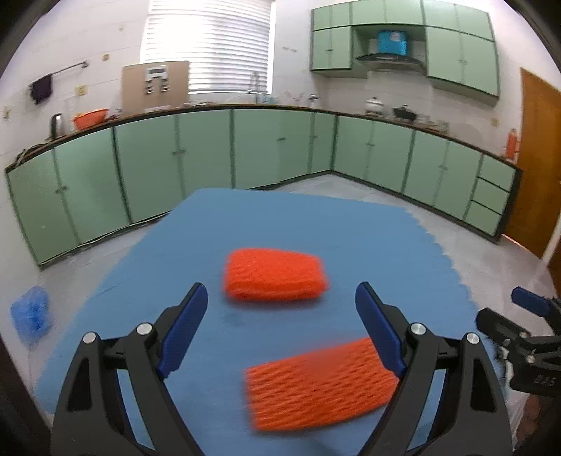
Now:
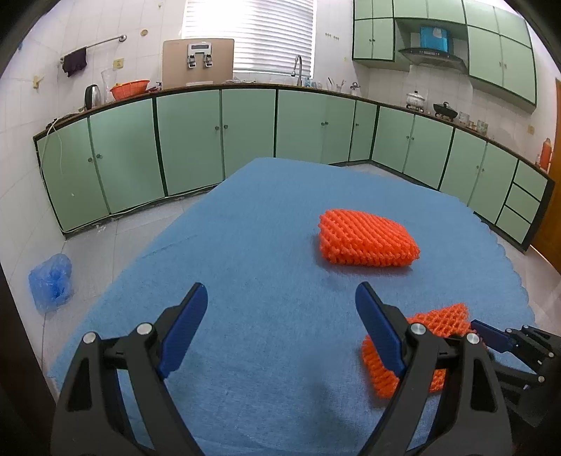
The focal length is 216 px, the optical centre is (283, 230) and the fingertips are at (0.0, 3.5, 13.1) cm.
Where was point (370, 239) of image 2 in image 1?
[269, 278]
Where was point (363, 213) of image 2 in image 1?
[268, 250]
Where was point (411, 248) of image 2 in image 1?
[313, 282]
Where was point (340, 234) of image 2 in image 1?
[239, 275]
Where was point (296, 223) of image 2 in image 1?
[213, 261]
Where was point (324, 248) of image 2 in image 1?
[228, 288]
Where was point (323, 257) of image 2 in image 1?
[231, 294]
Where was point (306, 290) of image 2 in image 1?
[208, 326]
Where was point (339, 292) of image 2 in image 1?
[238, 327]
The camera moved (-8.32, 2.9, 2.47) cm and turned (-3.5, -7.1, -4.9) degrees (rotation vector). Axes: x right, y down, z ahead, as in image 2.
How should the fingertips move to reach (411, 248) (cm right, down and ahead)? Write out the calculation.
Same point in image 1: (313, 282)
Lens distortion: too large to triangulate
Depth by eye ≈ 21.2 cm
Right of the camera ≈ 14.4 cm
Down from the camera ≈ 2.0 cm
From the fingertips = (right, down, depth) - fingertips = (14.4, 2.0, 21.2) - (0.0, 3.5, 13.1) = (14.4, -1.5, 8.1) cm
Between the fingers? no
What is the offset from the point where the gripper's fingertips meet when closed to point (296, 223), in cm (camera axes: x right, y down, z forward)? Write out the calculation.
Same point in image 1: (213, 261)
Lens distortion: small
With the camera's turn undone = (213, 261) rotated by (3.5, 7.1, 4.9) degrees = (240, 242)
Shift in x = 240 - 296 = -56 px
Pixels from centre = 240 - 283 = -43 px
Depth = (focal length × move right - pixels from centre × move ahead) / shift = (216 × (-8.32) - (-43) × 2.47) / (-56) = (-1797.12 - (-106.21)) / (-56) = -1690.91 / (-56) = 30.2 cm
Right of the camera = (x - centre x) × depth / focal length = (296 - 283) × 30.2 / 216 = 1.8 cm
Down from the camera = (y - centre y) × depth / focal length = (223 - 230) × 30.2 / 216 = -1.0 cm
From the fingertips = (right, down, depth) - fingertips = (1.8, -1.0, 30.2) - (0.0, 3.5, 13.1) = (1.8, -4.5, 17.1) cm
Between the fingers? no
